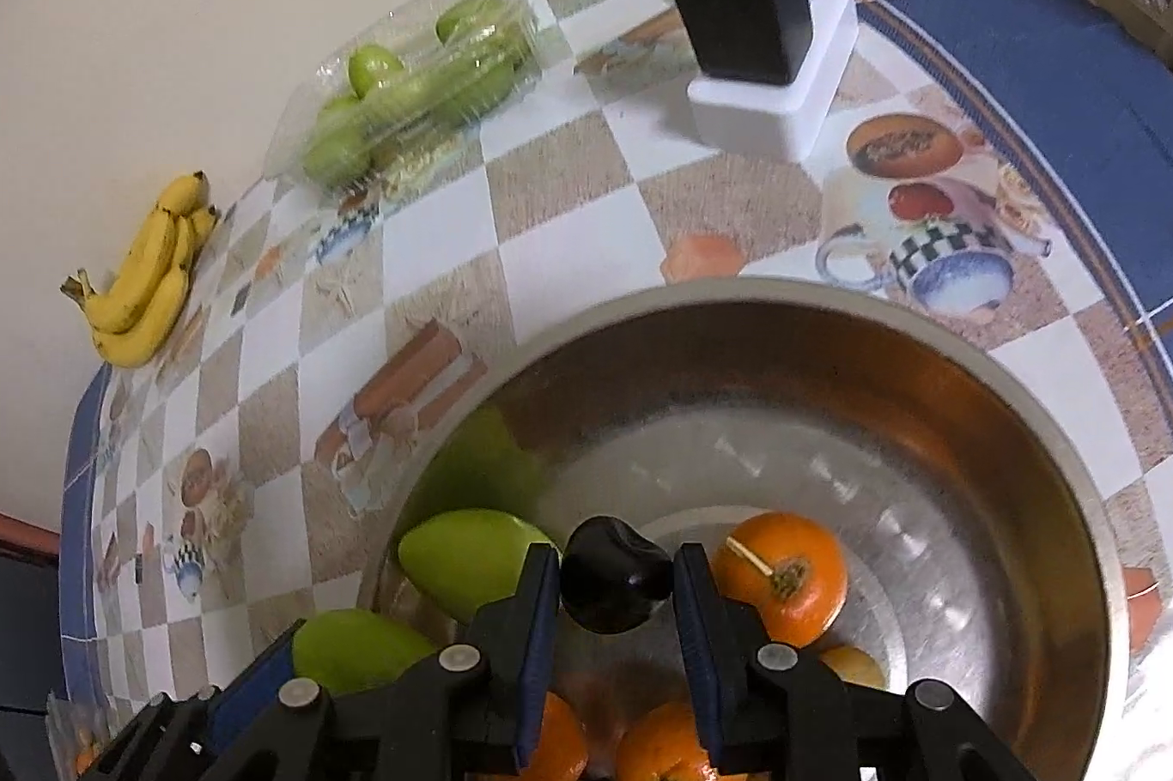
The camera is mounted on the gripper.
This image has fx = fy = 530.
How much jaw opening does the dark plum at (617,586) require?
2.6cm
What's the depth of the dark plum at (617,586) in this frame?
11.7cm
